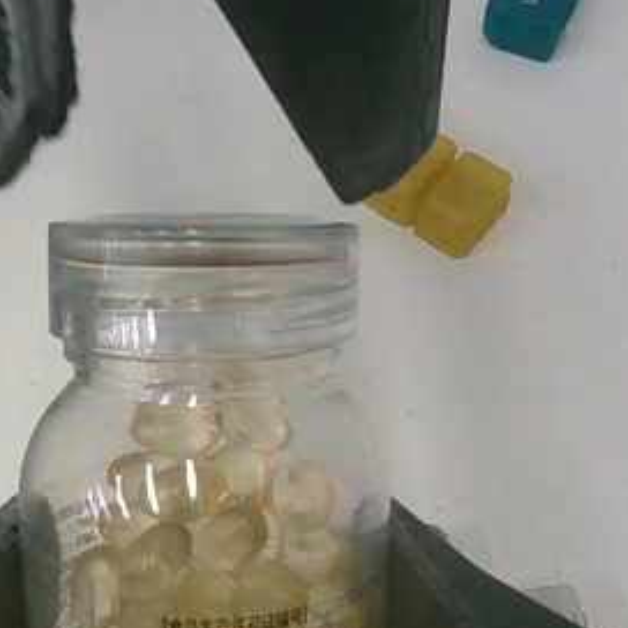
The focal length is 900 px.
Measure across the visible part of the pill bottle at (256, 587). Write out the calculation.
Real span ≈ 4.7 cm
Endpoints: (26, 587), (384, 587)
Span in the image = 384 - 26 = 358 px
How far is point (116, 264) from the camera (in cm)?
9.9
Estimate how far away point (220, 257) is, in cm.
9.8
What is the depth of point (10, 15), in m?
0.078
